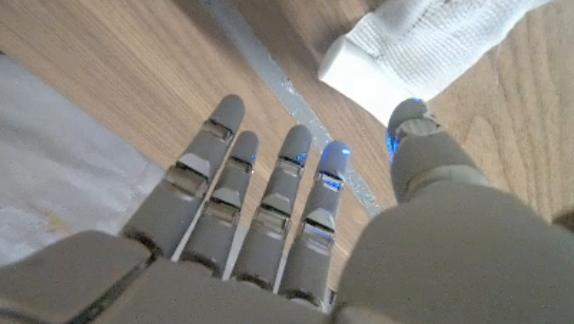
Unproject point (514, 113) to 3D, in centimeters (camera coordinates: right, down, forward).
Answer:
(11.4, -2.1, 17.3)

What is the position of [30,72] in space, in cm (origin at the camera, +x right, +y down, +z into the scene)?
(-25.4, -8.0, 31.4)

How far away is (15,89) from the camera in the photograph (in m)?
0.309

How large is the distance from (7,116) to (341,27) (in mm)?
327

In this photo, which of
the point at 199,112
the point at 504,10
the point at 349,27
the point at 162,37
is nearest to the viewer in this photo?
the point at 504,10

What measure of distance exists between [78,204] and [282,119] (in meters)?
0.257

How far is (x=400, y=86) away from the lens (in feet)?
0.553

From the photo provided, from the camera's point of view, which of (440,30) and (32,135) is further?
(32,135)

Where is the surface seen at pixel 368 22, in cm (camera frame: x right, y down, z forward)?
(3.6, -5.7, 15.7)

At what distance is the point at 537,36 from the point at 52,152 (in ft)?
1.290

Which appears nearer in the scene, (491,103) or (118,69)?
(491,103)

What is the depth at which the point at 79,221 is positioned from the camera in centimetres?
33.4

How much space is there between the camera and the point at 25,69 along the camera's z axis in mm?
318

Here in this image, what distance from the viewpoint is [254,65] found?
20.6 centimetres

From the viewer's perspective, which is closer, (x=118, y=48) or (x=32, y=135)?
(x=118, y=48)

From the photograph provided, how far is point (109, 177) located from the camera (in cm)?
36.7

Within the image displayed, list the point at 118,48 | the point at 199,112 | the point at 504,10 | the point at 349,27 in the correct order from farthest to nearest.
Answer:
the point at 199,112 → the point at 118,48 → the point at 349,27 → the point at 504,10

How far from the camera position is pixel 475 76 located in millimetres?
163

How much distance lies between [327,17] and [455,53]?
6.0cm

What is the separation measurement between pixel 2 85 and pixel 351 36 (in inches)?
13.19

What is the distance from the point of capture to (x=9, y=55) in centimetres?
30.1

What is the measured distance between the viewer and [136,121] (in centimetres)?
32.7

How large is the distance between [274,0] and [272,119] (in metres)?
0.091
